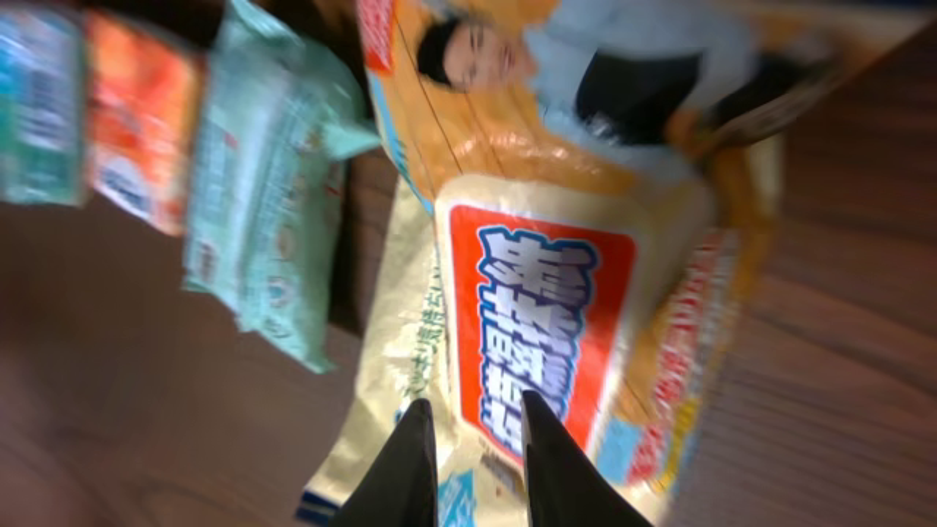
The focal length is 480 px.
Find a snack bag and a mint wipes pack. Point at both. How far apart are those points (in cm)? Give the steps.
Snack bag: pixel (144, 70), depth ≈ 17.3 cm
Mint wipes pack: pixel (284, 129), depth ≈ 15.0 cm
Offset in the image plane ≈ 6.7 cm
Depth offset = 17.3 - 15.0 = 2.3 cm
Total distance = sqrt(offset in the image plane^2 + depth offset^2) = sqrt(6.7^2 + 2.3^2) = 7.1 cm
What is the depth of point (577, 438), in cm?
12.6
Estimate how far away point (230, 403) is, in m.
0.25
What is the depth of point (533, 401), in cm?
8.6
